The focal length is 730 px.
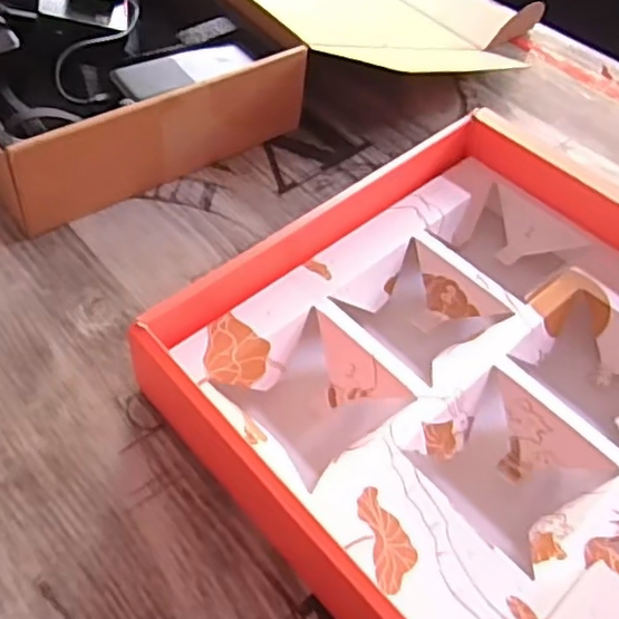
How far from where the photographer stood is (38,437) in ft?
1.43

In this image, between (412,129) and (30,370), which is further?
(412,129)

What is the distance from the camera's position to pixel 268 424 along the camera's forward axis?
1.501 ft

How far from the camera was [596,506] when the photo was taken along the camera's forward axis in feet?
1.34

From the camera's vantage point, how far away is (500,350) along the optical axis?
0.47 m

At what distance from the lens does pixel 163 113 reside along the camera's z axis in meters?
0.52

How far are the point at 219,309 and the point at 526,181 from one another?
10.49 inches

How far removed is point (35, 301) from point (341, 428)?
0.23 metres

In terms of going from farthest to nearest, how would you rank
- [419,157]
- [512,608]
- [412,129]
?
[412,129] → [419,157] → [512,608]

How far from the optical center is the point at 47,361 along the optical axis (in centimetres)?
46.8

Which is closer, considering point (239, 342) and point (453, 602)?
point (453, 602)

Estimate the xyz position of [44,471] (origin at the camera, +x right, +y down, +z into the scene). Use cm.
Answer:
(-15.5, 9.3, 42.6)

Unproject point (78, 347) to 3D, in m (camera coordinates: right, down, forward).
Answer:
(-0.154, 0.025, 0.477)

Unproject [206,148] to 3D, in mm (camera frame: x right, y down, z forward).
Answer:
(-85, -133, 585)

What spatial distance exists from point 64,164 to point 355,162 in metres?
0.25

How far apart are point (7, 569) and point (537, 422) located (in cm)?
30.6

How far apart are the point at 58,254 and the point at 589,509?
37.9cm

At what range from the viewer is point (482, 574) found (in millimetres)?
380

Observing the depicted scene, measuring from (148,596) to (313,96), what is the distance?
457 millimetres

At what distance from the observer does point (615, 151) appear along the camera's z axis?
0.67 meters

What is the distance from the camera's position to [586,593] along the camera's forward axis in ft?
1.20

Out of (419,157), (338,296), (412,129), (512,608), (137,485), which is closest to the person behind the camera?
(512,608)

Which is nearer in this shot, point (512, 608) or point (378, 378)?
point (512, 608)
